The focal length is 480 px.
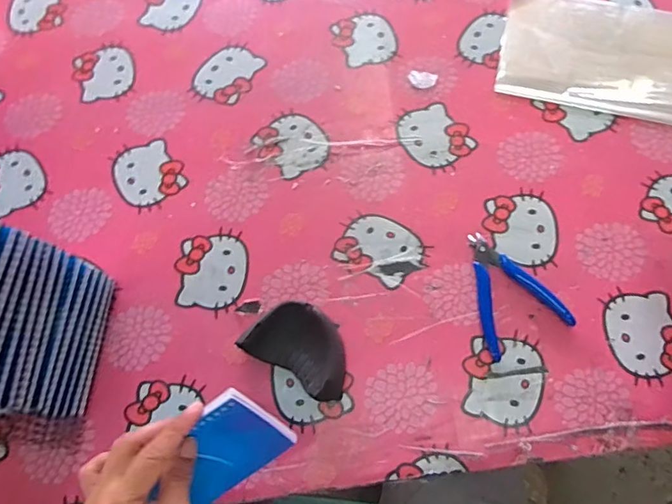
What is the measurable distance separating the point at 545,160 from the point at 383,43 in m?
0.242

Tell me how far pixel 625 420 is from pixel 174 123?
22.09 inches

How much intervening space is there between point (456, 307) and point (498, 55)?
0.313 meters

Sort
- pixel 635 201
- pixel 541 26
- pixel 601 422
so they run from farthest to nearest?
pixel 541 26
pixel 635 201
pixel 601 422

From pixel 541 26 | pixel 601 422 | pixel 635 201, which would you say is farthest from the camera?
pixel 541 26

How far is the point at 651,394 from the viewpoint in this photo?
0.417 meters

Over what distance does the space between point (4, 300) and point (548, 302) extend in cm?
45.5

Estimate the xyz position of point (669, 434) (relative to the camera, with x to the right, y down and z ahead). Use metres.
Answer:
(0.295, 0.162, 0.407)

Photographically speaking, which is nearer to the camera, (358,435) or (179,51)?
(358,435)

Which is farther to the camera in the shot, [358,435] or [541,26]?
[541,26]

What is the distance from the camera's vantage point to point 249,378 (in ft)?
1.530

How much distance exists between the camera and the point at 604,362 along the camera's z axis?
0.432m

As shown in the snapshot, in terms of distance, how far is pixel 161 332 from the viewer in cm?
49.5

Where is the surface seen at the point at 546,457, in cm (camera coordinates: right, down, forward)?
(18.6, 18.1, 41.3)

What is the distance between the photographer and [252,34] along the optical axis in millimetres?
616

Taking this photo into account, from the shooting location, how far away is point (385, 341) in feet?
1.526

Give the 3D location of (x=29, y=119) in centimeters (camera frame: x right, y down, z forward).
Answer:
(-35.9, -15.6, 60.0)

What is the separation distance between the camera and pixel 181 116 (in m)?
0.583

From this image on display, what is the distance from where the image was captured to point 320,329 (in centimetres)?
45.6

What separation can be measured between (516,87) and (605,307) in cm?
26.7

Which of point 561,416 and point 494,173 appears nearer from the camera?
point 561,416

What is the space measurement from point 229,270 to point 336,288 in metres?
0.112

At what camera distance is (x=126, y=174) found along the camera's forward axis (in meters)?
0.560
